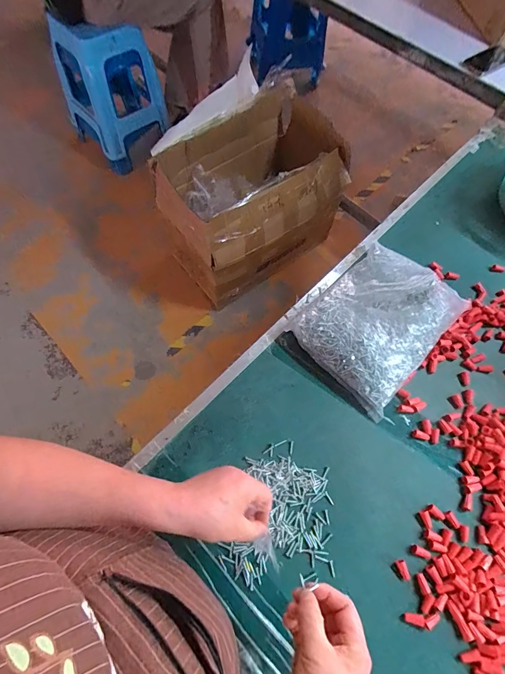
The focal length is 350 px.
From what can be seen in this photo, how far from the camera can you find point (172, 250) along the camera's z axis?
1.442 metres

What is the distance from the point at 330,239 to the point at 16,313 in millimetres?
1445

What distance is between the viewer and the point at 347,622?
34.3 cm

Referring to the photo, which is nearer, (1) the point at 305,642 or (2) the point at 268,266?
(1) the point at 305,642

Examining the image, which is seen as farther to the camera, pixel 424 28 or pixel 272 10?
pixel 272 10

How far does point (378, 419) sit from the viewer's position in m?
0.550

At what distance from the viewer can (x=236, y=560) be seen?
18.38 inches

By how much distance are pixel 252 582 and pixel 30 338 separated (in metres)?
1.337

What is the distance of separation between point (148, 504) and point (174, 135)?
1175 mm

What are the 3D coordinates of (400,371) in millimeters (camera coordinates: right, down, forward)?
(233, 55, 553)

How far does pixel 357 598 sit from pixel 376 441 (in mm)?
203

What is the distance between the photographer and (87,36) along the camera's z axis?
130.4 centimetres

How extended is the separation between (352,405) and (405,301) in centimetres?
18.6

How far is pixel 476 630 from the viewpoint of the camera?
0.440 meters

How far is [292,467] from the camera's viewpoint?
0.516 meters

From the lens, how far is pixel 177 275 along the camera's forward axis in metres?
1.483

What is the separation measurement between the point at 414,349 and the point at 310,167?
0.879 meters

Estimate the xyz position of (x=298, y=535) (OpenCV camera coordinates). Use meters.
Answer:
(0.063, 0.272, 0.481)

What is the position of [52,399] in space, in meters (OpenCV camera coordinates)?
(-0.747, 0.234, 1.313)

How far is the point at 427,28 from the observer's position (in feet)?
3.811

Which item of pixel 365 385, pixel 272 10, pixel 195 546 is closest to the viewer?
pixel 195 546

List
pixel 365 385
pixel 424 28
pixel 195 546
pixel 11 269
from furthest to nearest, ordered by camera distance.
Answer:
1. pixel 11 269
2. pixel 424 28
3. pixel 365 385
4. pixel 195 546

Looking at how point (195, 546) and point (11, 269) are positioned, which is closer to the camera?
point (195, 546)
